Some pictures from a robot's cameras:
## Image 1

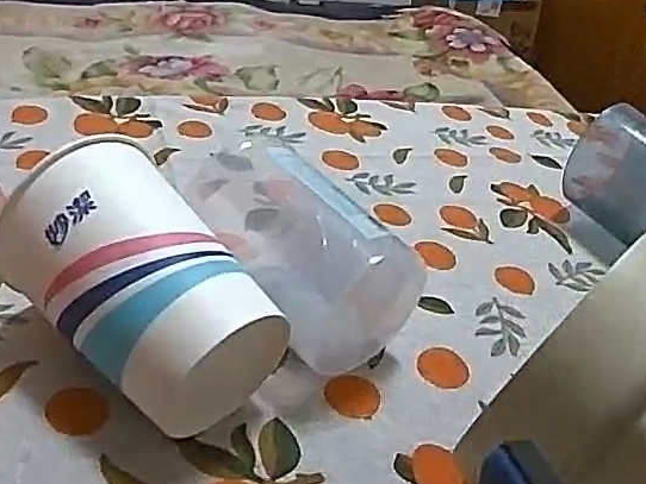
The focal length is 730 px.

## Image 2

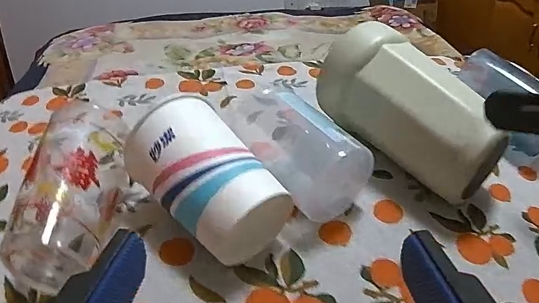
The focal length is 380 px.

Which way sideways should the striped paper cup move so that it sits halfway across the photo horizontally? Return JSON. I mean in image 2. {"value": "right"}
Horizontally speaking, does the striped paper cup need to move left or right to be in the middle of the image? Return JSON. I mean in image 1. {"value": "right"}
